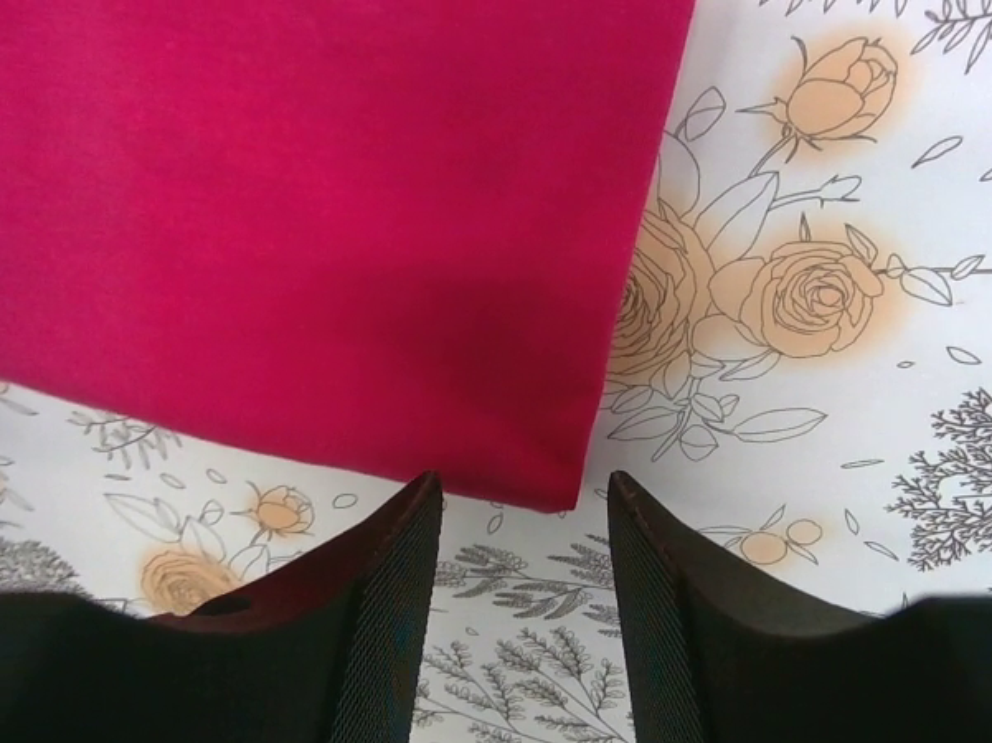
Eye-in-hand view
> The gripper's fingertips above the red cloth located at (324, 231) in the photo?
No.
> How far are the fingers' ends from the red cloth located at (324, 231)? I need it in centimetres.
Something like 7.3 cm.
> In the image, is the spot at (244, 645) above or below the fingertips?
The spot at (244, 645) appears below the fingertips in the image.
